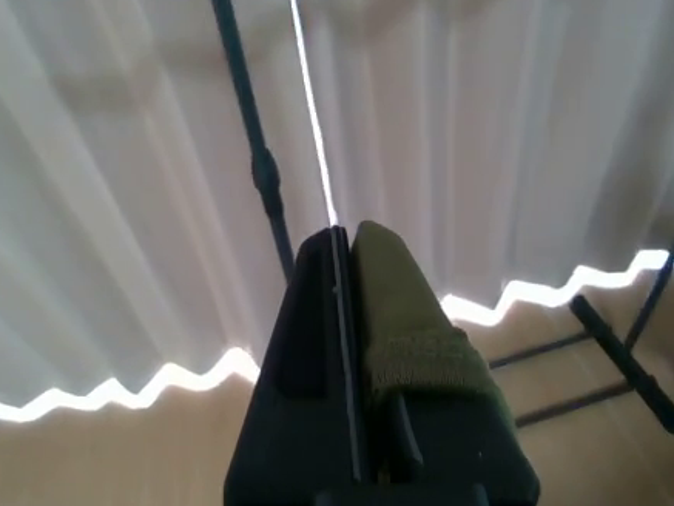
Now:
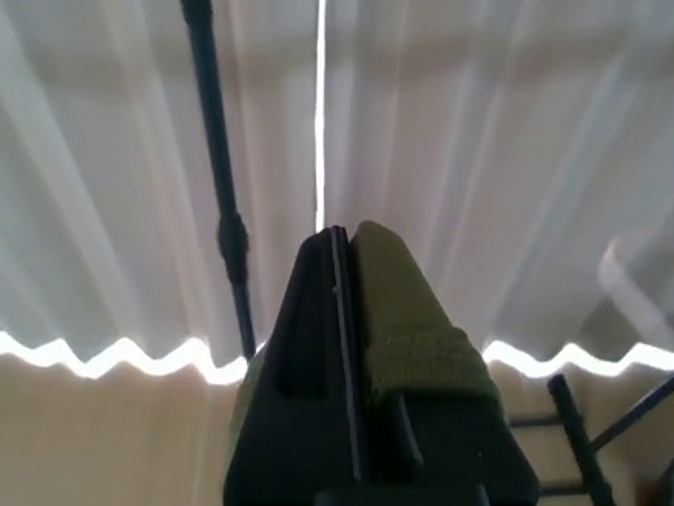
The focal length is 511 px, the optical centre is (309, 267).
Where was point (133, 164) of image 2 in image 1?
[152, 171]
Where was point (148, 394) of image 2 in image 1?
[197, 410]
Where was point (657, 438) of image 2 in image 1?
out of view
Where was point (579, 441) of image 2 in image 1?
[612, 348]
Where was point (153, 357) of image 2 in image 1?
[198, 372]
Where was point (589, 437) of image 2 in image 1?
[621, 340]
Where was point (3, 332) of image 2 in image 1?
[54, 387]
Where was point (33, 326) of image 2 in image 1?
[83, 369]
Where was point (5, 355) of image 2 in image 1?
[57, 409]
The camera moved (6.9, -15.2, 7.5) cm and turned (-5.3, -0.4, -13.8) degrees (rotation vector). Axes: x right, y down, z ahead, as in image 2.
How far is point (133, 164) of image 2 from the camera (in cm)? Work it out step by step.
Match in image 1: (152, 171)
Lens distortion: small
With the camera's turn undone = (152, 171) rotated by (5.3, 0.4, 13.8) degrees = (186, 86)
Disparity in y = 86 - 164 = -78 px
Pixels from centre = 86 - 267 = -181 px
Depth = (focal length × move down - pixels from centre × move ahead) / disparity = (511 × (-15.2) - (-181) × 7.5) / (-78) = (-7767.2 - (-1357.5)) / (-78) = -6409.7 / (-78) = 82.2 cm
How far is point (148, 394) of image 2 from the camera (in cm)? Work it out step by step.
Match in image 1: (197, 410)
Lens distortion: small
With the camera's turn undone = (197, 410) rotated by (5.3, 0.4, 13.8) degrees = (178, 331)
Disparity in y = 331 - 394 = -63 px
Pixels from centre = 331 - 267 = 64 px
Depth = (focal length × move down - pixels from centre × move ahead) / disparity = (511 × (-15.2) - 64 × 7.5) / (-63) = (-7767.2 - 480) / (-63) = -8247.2 / (-63) = 130.9 cm
